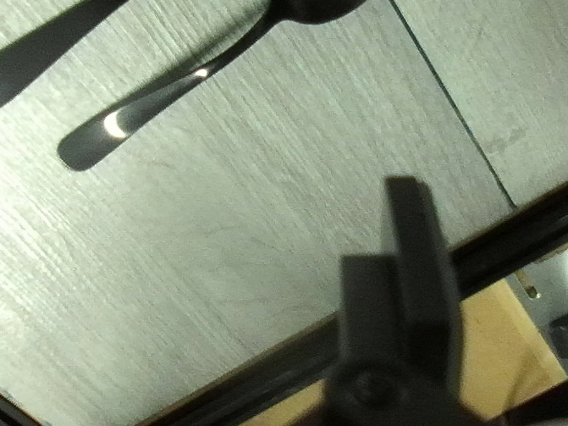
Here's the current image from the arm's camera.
how far away is the point at x=329, y=272 from the camera in this shot
(in m) Return JSON. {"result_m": 0.525}
Taking depth into account, what's the distance between the point at x=286, y=290 and the point at x=54, y=247 in m? Return JSON. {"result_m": 0.132}
camera to the point at x=528, y=305 distance pls
(in m) Return JSON. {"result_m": 0.559}
